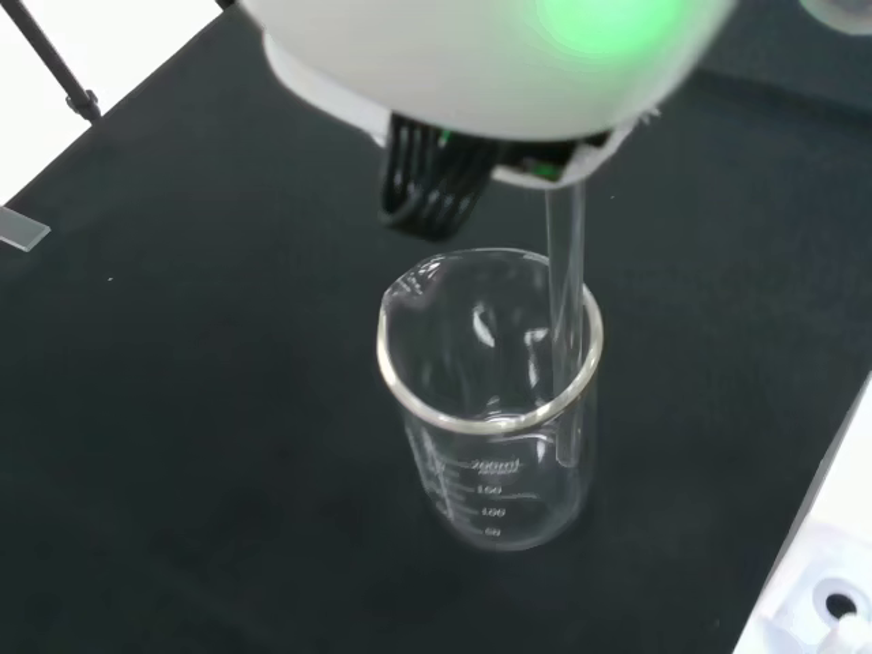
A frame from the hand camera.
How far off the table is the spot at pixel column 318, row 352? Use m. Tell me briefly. Its height is 0.000 m.
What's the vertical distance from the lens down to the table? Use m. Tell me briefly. The camera is at 0.298 m.
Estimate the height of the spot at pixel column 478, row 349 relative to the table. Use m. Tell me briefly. It's 0.058 m up.
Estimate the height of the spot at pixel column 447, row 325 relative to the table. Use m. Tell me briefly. It's 0.073 m up.
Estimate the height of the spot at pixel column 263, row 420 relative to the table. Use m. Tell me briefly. Its height is 0.000 m.
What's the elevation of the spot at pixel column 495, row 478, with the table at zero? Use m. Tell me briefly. It's 0.064 m up.
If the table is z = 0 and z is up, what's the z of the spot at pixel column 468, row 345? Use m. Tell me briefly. Its height is 0.060 m.
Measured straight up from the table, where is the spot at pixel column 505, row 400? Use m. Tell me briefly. It's 0.026 m up.
